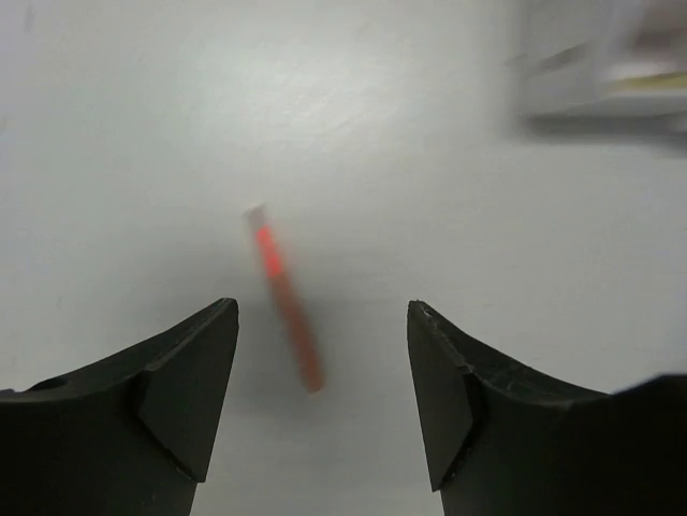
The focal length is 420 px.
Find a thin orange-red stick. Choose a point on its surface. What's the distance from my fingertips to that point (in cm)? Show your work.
Where the fingertips would meet: at (320, 309), depth ≈ 14.9 cm
Thin orange-red stick: at (284, 306), depth ≈ 25.1 cm
Forward = object depth - fingertip depth = 25.1 - 14.9 = 10.2 cm
Right of the fingertips ≈ -2.5 cm
Down from the fingertips ≈ 1.0 cm
Distance = sqrt(forward^2 + right^2 + down^2) = sqrt(10.2^2 + (-2.5)^2 + 1.0^2) = 10.5 cm
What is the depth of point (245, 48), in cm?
22.4
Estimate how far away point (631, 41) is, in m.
0.211
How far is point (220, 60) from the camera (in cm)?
22.3
